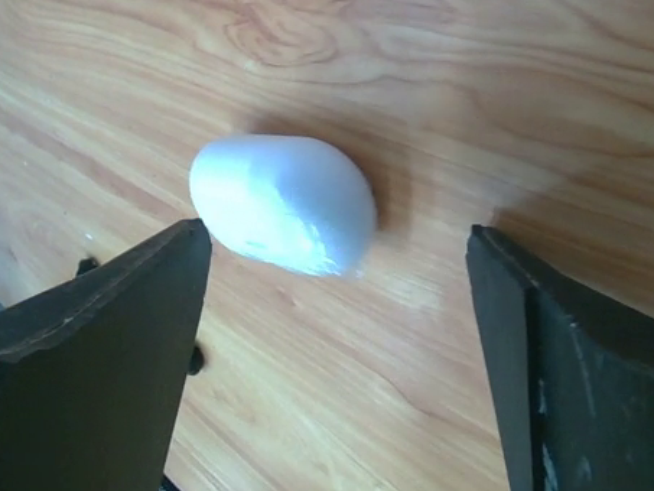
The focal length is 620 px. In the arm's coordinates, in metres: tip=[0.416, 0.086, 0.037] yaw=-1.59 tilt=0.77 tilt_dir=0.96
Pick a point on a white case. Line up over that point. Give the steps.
White case: at (285, 202)
Going straight down, the gripper lands at: (380, 210)
Gap right in the picture ≈ -0.017 m
Gap up in the picture ≈ 0.004 m
Picture right, in the arm's axes = (cos(yaw), sin(yaw)) = (cos(-1.59), sin(-1.59)) = (-0.019, -1.000)
Picture up, in the arm's axes = (-sin(yaw), cos(yaw)) = (1.000, -0.019)
Move = gap right * picture right + gap up * picture up = -0.017 * (-0.019, -1.000) + 0.004 * (1.000, -0.019) = (0.004, 0.017) m
Goal = tip + move = (0.416, 0.086) + (0.004, 0.017) = (0.420, 0.103) m
Distance to move = sqrt(0.004^2 + 0.017^2) = 0.017 m
Already lined up (within 0.02 m)? 0.017 < 0.02, so yes
